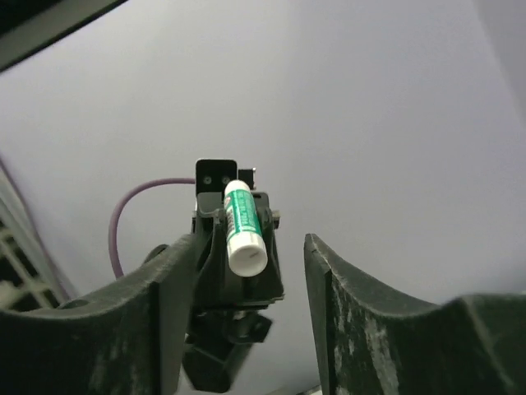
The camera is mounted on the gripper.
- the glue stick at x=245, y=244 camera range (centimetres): 15.2
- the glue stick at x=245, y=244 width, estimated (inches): 0.7
